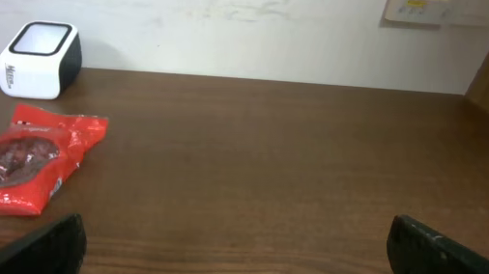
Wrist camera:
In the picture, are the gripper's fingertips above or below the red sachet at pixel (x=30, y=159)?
In the picture, the gripper's fingertips are below the red sachet at pixel (x=30, y=159).
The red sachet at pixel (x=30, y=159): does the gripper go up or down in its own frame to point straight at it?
Shift down.
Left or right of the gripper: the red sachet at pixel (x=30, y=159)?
Confirmed: left.
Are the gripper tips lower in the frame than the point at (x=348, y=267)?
No.
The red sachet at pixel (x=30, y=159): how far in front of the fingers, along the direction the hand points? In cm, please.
It's 19.4 centimetres.
